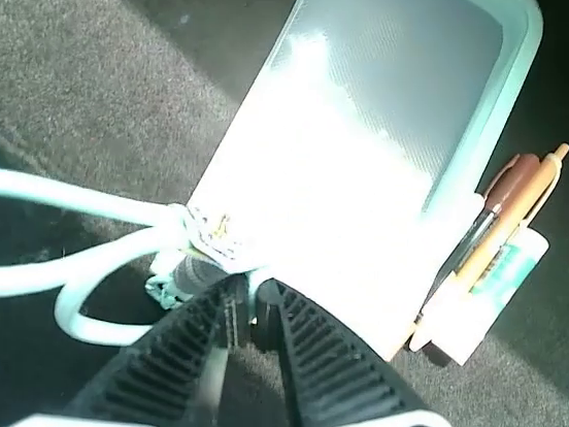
Question: Can you measure the pens at (507, 195) to the pouch at (358, 150)? No need to be exact.
Answer: My estimate is 88mm.

Question: Check whether the distance from the camera to the pouch at (358, 150) exceeds 600mm. Yes or no?
Answer: No.

Question: What's the z-distance of pixel (247, 121) from the camera? No need to be exact.
Answer: Maybe 262mm.

Question: Pixel (538, 105) is how far from pixel (20, 26)? No need to be exact.
Answer: Just about 298mm.

Question: From pixel (173, 99), how far is pixel (247, 121)? No need to be exact.
Answer: That's roughly 42mm.

